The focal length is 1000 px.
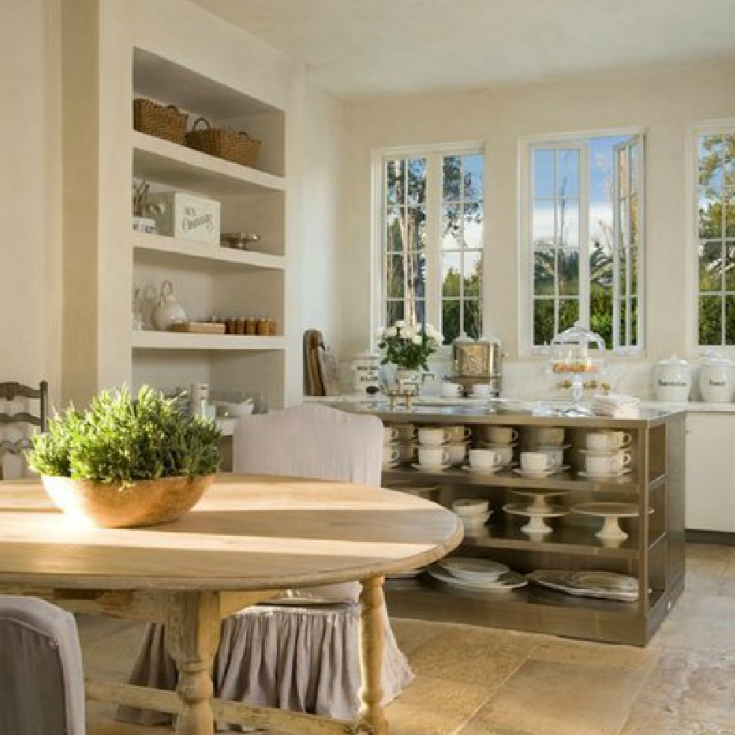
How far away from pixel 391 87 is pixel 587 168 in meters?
1.41

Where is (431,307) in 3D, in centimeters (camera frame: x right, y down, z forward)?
(45, -41, 692)

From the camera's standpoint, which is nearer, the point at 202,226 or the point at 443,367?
the point at 202,226

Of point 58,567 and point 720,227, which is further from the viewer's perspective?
point 720,227

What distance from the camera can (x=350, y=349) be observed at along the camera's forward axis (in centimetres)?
705

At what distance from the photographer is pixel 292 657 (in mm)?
2783

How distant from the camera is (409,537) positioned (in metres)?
1.84

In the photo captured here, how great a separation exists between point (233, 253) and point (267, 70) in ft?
3.75

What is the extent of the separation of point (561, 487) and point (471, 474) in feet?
1.19

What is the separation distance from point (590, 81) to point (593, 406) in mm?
3281

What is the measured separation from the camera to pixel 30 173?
421cm

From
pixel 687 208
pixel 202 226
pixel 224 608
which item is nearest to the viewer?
pixel 224 608

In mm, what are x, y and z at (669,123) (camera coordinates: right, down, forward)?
(1878, -1520, 6188)

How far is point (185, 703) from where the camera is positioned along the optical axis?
1872 mm

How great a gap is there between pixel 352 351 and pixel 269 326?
1459mm

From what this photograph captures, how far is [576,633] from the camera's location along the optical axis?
12.0ft

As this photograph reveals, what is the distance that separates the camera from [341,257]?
279 inches

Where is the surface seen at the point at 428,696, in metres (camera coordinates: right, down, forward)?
(0.19, 1.02, 3.08)

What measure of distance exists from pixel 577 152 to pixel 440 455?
3.34 metres

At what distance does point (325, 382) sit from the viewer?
6.49m

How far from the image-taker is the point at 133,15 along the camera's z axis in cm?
451

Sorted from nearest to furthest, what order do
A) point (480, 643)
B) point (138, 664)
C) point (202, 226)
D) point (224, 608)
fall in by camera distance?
point (224, 608) → point (138, 664) → point (480, 643) → point (202, 226)

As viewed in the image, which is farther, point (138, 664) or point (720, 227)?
point (720, 227)
